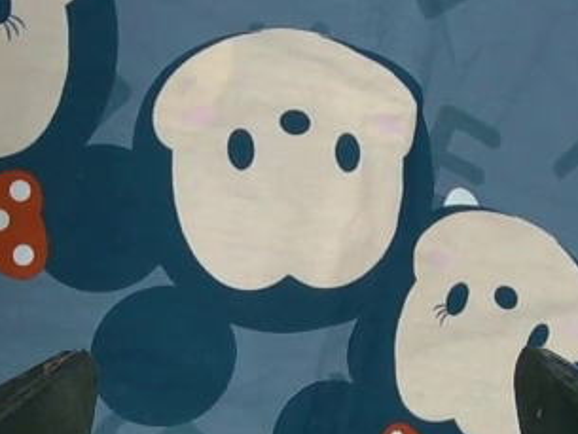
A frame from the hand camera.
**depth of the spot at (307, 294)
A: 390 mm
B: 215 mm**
A

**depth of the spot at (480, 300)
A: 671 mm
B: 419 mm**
B

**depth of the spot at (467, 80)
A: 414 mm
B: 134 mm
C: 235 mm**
A

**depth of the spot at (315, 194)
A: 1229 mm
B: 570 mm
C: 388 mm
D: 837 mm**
C

